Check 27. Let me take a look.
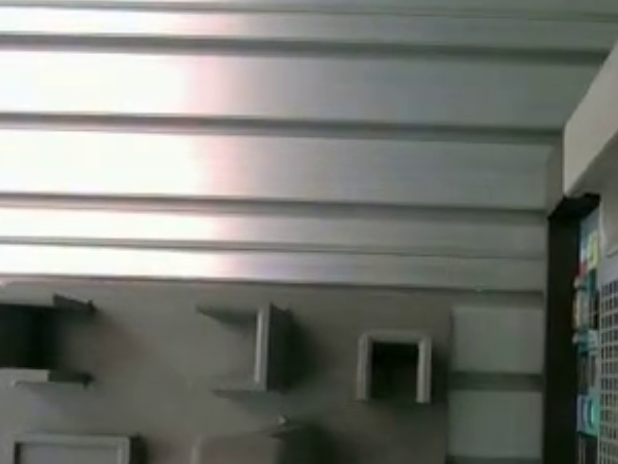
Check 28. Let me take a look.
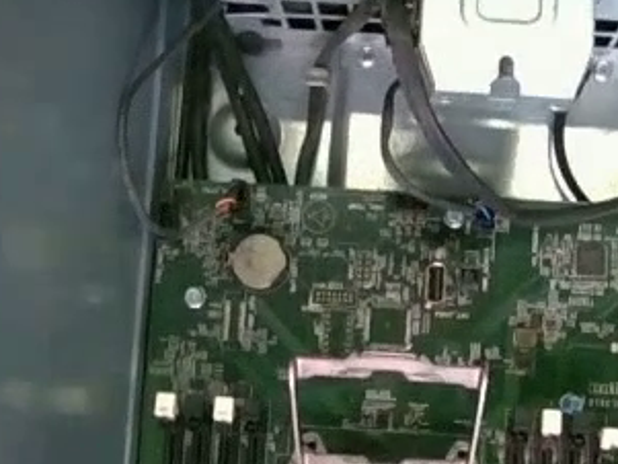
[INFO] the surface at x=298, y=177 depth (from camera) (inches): 13
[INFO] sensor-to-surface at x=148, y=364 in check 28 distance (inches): 12
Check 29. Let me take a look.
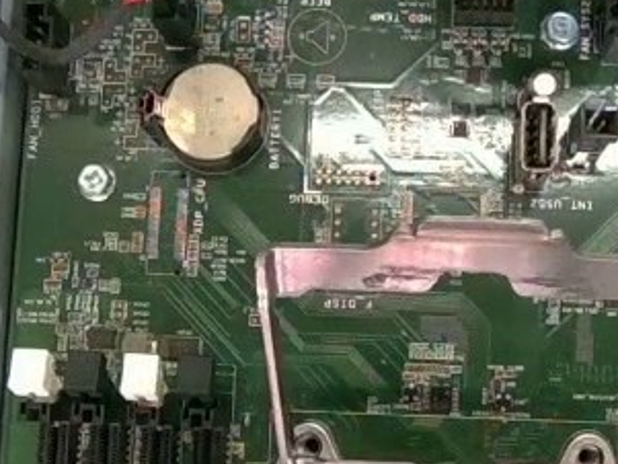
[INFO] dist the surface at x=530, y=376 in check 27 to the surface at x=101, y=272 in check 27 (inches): 8
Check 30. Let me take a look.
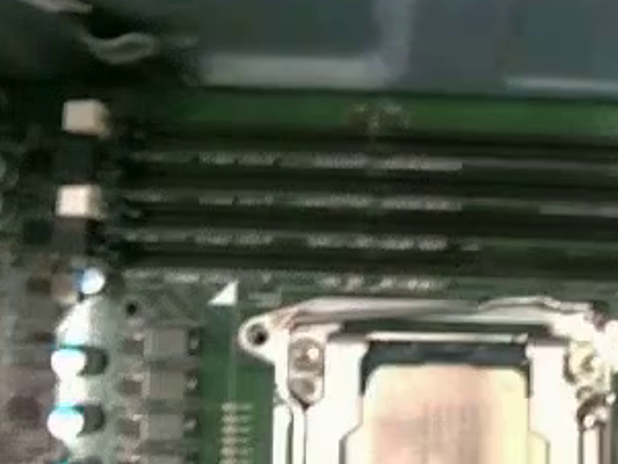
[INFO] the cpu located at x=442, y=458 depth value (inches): 7
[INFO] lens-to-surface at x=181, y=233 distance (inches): 8
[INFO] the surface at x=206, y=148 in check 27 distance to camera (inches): 16
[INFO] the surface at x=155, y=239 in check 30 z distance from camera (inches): 8
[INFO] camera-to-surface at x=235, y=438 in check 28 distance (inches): 12
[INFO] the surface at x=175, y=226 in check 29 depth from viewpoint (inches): 7
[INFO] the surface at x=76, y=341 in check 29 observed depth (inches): 7
